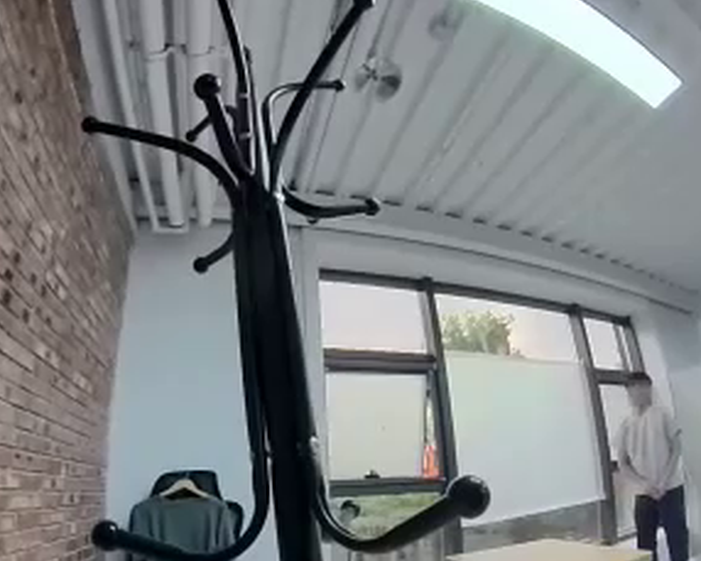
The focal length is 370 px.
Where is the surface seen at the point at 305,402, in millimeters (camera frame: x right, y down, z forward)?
(-32, 88, 257)

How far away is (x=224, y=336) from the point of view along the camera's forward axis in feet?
6.42

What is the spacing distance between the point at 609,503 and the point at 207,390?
11.430ft

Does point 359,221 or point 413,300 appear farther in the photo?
point 413,300

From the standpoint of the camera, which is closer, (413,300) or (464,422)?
(464,422)

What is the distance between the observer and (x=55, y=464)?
2.948 ft

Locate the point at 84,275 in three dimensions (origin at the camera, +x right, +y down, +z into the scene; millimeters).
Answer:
(-1047, -80, 1293)

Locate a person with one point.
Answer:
(645, 478)

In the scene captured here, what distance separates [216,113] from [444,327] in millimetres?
2757

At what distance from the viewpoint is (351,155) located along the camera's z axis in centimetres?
236.6

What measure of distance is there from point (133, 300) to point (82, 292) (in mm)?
651

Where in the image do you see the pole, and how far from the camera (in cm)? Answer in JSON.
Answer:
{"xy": [278, 420], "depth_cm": 24.7}

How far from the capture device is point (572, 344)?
11.010 feet

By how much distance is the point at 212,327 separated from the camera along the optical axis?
1962mm

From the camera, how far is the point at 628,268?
3.62 m

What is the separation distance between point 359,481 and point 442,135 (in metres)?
2.18

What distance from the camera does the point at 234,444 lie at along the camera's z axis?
5.456 feet

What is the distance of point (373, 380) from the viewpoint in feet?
8.14

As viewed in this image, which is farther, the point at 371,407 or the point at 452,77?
the point at 371,407
